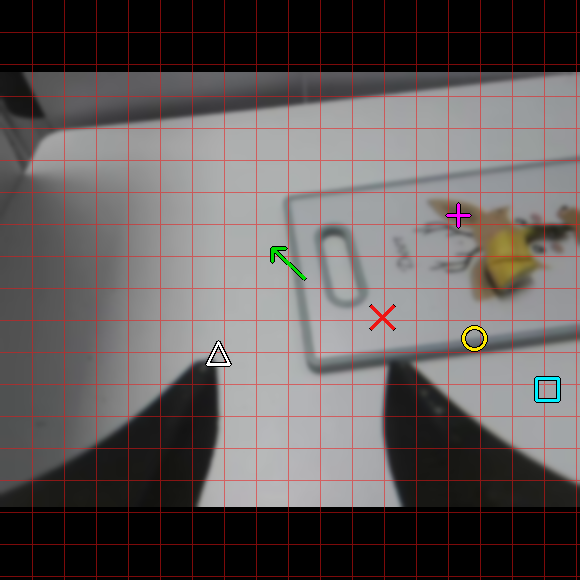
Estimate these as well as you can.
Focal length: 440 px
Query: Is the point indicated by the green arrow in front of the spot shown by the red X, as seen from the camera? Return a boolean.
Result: False
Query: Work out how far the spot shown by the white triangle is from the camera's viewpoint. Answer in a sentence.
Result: The camera is 39.7 cm from the spot shown by the white triangle.
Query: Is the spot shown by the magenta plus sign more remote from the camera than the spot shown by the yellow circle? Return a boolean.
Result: True
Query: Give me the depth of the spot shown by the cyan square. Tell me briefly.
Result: 35.6 cm, roughly.
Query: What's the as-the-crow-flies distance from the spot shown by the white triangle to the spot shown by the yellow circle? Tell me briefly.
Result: Looks like 22.3 cm.
